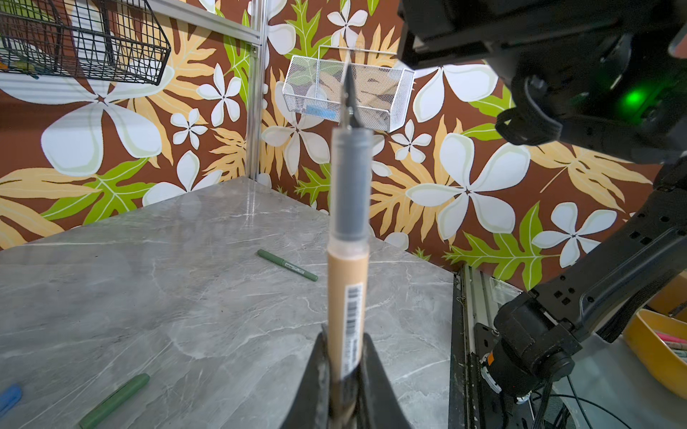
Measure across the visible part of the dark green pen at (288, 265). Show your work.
Actual size ≈ 14.1 cm
Edges: (257, 251), (317, 279)
Size in the image = √((317 − 257)² + (279 − 251)²) = 66 px
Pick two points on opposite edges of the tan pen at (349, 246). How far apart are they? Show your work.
Actual size ≈ 1.0 cm
Edges: (327, 245), (368, 247)
Size in the image = √((368 − 327)² + (247 − 245)²) = 41 px
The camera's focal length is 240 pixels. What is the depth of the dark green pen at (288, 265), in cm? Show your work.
Depth = focal length × actual size ÷ size in the image = 240 × 14.1 ÷ 66 = 51.3 cm
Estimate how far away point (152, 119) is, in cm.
52.1
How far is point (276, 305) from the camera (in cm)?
41.7
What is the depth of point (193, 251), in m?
0.478
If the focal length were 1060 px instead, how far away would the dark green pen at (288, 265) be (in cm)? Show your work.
Depth = focal length × actual size ÷ size in the image = 1060 × 14.1 ÷ 66 = 226.5 cm
